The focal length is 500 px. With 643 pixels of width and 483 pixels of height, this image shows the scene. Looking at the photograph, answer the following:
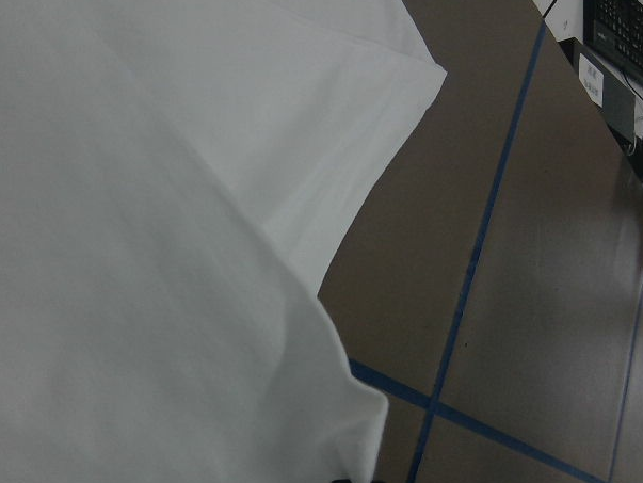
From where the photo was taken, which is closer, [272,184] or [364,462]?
[364,462]

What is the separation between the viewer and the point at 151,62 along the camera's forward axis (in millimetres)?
242

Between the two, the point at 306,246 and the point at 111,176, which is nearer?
the point at 111,176

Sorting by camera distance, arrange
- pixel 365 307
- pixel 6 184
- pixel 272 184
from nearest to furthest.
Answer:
pixel 6 184 < pixel 272 184 < pixel 365 307

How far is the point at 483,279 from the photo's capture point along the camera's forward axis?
1.426ft

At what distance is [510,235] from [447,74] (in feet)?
0.534

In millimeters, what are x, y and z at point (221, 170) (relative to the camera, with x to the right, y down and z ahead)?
(-53, -38, 264)

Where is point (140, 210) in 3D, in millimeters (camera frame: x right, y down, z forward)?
(-85, -14, 233)

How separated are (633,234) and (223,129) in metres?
0.640

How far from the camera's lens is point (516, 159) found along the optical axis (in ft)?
1.556

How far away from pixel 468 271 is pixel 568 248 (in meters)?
0.196

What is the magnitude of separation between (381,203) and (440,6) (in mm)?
176

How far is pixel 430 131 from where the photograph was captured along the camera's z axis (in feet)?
1.272

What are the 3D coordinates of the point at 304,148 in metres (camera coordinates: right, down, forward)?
(-0.010, -0.057, 0.303)

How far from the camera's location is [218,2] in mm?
266

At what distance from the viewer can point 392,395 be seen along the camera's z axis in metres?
0.356

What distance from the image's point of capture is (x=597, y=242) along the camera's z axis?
60.0 centimetres

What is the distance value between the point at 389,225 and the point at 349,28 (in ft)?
0.447

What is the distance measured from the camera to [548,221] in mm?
516

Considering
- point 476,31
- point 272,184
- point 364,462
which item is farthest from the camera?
point 476,31

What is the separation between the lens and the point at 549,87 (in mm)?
520

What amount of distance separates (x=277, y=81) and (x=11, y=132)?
143mm

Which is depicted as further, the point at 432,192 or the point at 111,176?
the point at 432,192
